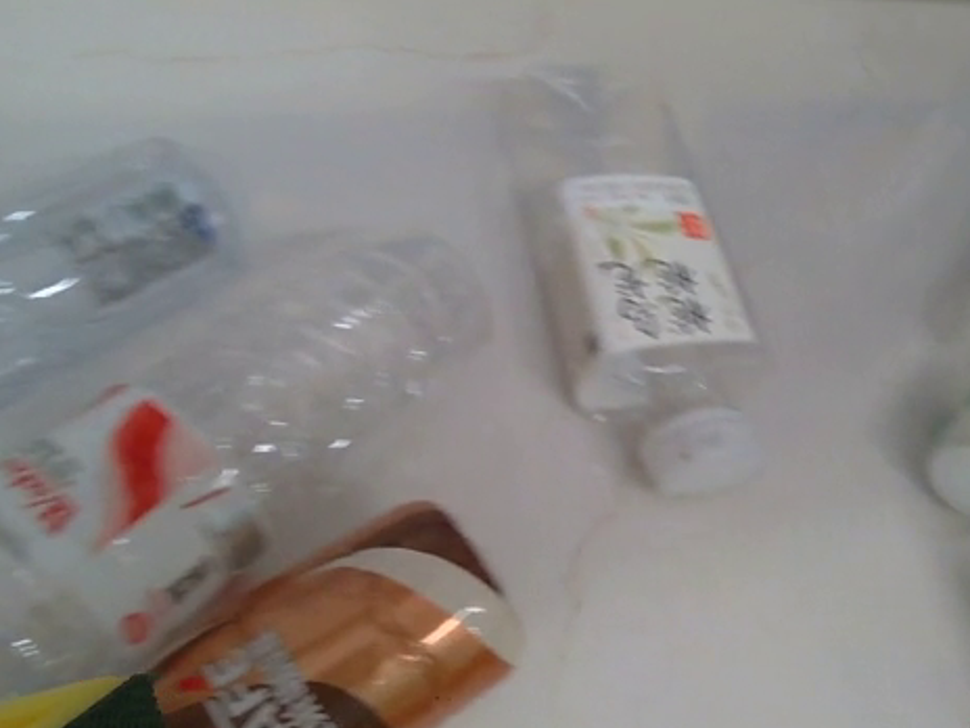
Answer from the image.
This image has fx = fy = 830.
Q1. Can you confirm whether the gripper is to the right of the white label @ <122, 505>?
A1. Yes

Q2. Does a forward move of 20 cm leave the gripper's fingertips short of the white label @ <122, 505>?
A2. No

